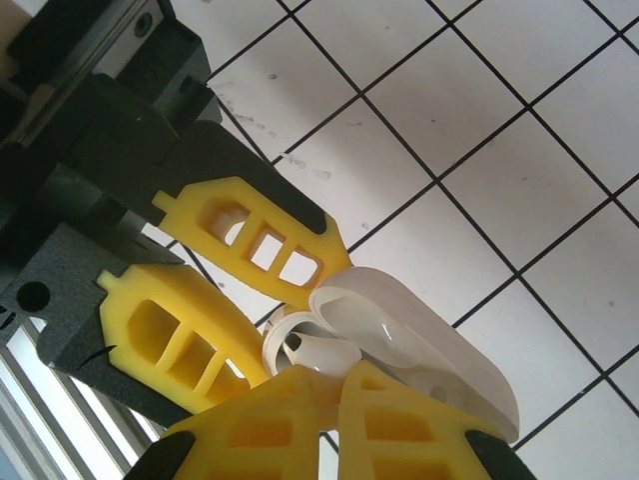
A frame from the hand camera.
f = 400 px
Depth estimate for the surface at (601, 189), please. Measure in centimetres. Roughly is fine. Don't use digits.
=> Thirty-two centimetres.
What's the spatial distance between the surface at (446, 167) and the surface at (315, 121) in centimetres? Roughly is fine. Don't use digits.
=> Twelve centimetres.
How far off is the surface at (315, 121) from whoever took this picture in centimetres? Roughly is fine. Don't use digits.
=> Thirty-four centimetres.
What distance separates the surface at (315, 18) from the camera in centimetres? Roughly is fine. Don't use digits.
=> Thirty-five centimetres.
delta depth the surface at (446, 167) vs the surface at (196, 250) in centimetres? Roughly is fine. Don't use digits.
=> Twenty-four centimetres.
